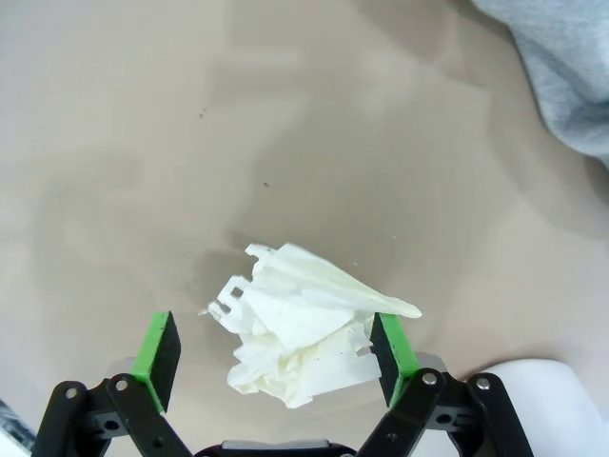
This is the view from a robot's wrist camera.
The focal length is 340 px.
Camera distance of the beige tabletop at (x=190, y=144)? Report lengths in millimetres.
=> 127 mm.
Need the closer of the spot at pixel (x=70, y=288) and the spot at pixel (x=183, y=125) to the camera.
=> The spot at pixel (x=183, y=125).
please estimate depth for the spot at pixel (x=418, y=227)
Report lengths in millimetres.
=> 142 mm.
